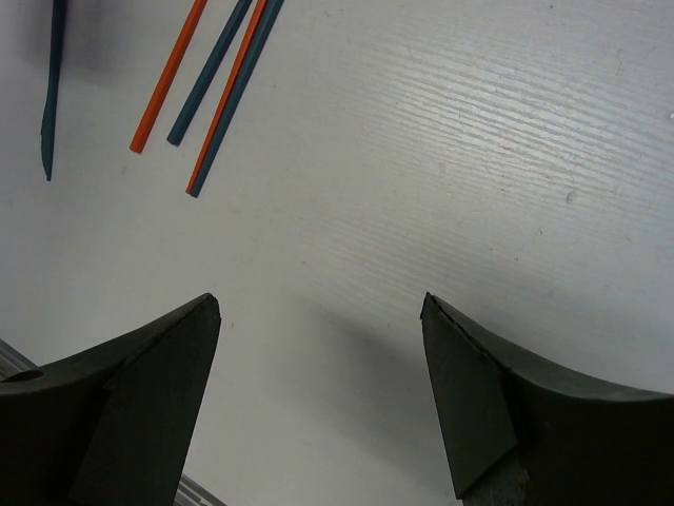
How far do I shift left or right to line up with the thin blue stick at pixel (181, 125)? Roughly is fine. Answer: Best guess: 101 mm to the left.
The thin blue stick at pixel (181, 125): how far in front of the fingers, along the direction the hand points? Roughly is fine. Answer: 164 mm along the approach axis.
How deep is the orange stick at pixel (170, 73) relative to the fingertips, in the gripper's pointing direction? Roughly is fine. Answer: About 194 mm.
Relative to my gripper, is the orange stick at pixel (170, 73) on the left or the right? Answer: Going by the photo, left.
